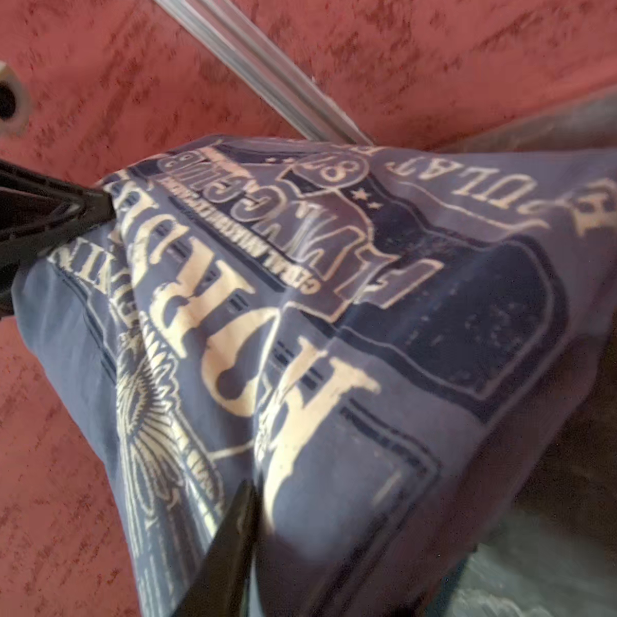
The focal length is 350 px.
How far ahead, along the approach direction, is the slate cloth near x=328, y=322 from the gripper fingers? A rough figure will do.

Close to 26 millimetres.

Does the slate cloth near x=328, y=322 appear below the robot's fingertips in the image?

No.

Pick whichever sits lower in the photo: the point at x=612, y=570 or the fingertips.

In the photo, the point at x=612, y=570 appears lower than the fingertips.

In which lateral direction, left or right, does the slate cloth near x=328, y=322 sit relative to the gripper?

The slate cloth near x=328, y=322? right.

